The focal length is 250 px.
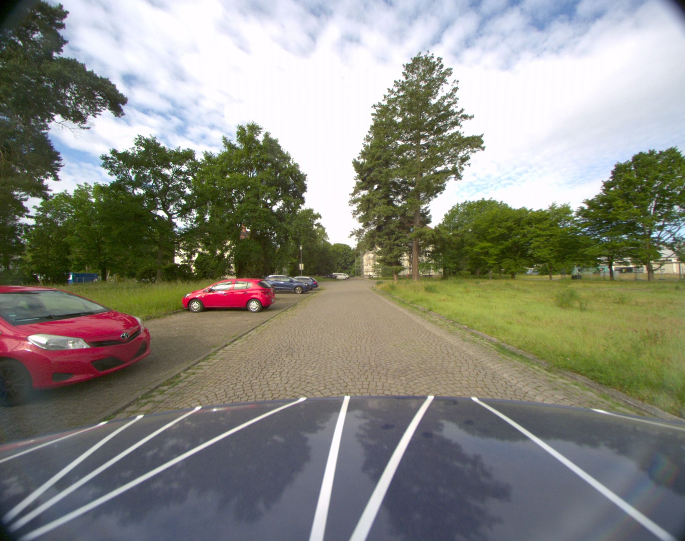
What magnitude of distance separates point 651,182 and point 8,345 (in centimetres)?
3341

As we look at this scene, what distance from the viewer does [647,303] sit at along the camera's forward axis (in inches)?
422

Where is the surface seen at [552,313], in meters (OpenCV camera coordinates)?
(7.61, 1.55, 8.78)

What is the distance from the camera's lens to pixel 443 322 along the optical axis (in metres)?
8.22

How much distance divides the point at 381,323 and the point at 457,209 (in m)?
56.1

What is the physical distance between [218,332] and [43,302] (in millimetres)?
3881

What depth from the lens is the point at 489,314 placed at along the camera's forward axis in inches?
346

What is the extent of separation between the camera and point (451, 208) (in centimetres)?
5702

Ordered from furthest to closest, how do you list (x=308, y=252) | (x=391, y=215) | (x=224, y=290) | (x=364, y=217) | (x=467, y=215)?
(x=308, y=252) → (x=467, y=215) → (x=364, y=217) → (x=391, y=215) → (x=224, y=290)

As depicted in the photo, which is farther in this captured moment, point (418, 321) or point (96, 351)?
point (418, 321)

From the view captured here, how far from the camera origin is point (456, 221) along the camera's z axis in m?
54.5

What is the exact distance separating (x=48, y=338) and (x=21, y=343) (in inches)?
9.3

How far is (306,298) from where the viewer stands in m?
17.9

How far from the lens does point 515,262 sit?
34814mm

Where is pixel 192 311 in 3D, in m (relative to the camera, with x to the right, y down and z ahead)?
(-6.37, 1.73, 10.68)

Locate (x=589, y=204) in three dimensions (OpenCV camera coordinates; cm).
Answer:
(2565, -679, 2524)

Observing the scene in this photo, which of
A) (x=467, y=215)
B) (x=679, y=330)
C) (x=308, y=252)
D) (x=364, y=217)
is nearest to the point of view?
(x=679, y=330)

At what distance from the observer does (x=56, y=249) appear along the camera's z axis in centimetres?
3773

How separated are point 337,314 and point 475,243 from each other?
3750 cm

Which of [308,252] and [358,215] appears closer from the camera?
[358,215]

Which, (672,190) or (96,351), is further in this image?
(672,190)

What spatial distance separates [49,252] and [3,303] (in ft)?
170

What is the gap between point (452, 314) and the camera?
8754 mm
